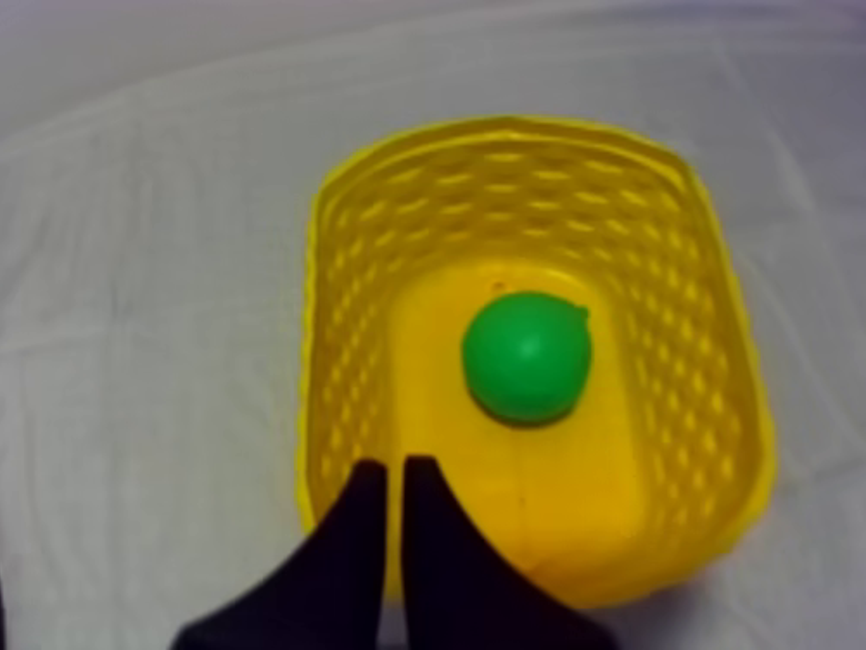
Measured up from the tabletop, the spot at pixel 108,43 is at 42 mm.
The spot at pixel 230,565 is 0 mm above the tabletop.
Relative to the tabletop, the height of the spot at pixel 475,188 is 57 mm.
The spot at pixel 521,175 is 64 mm above the tabletop.
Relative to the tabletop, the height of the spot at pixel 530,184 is 60 mm.
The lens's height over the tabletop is 324 mm.
